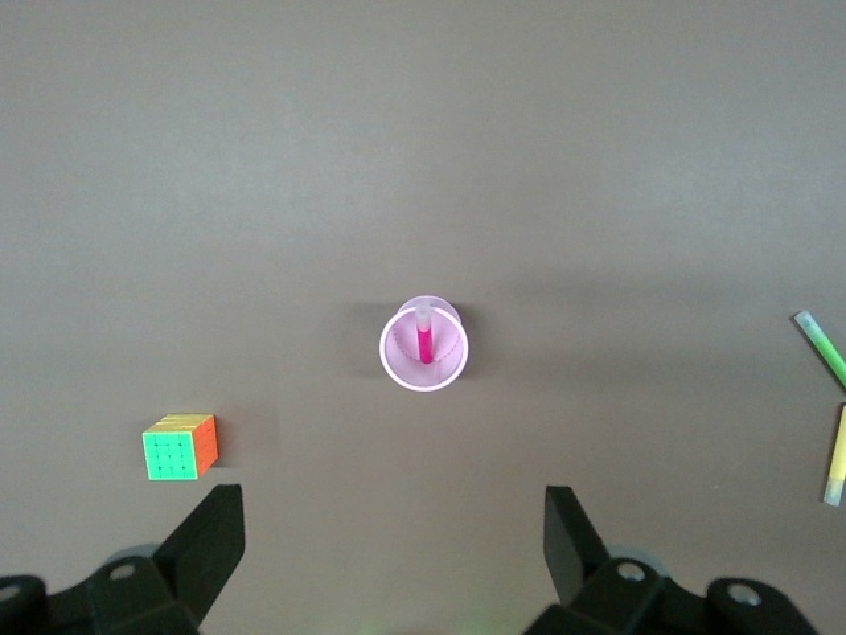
Which horizontal and vertical shift centers the end effector on the pink marker (millimetres)? Answer: right by 8 millimetres / up by 45 millimetres
Suppose you drive the end effector forward by 600 millimetres. Would you still come up short of the pink marker? Answer: no
